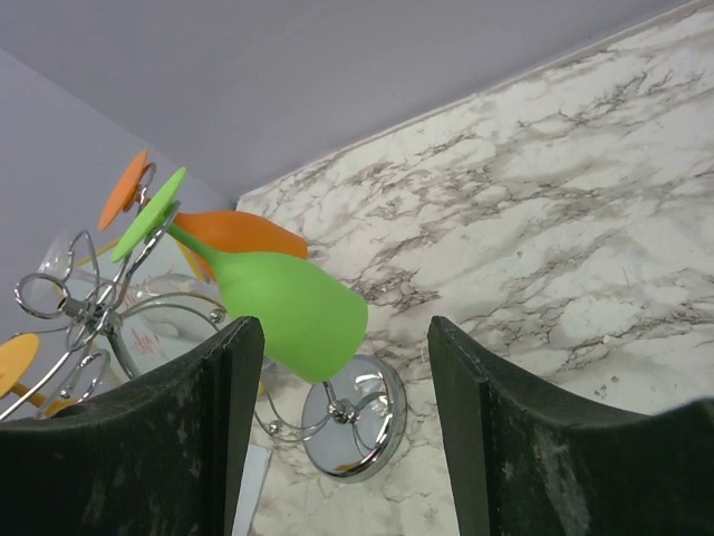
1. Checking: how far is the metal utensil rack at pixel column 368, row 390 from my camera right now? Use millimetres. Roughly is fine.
Roughly 506 millimeters.
